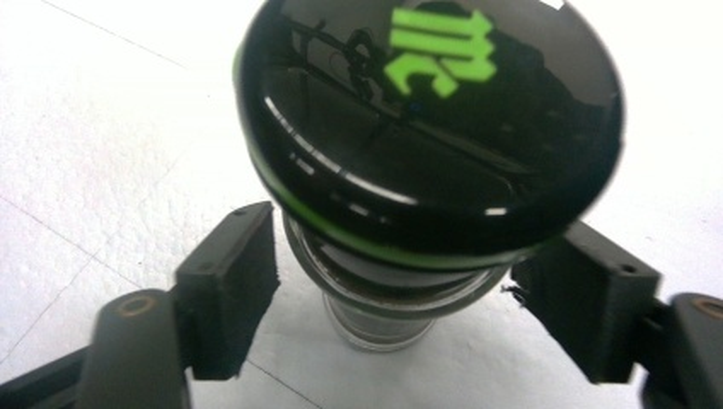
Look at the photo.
pixel (618, 57) depth estimate:
0.19 metres
front-most of pixel (196, 391), pixel (19, 237):
pixel (196, 391)
farther from viewpoint pixel (292, 280) vs pixel (142, 137):
pixel (142, 137)
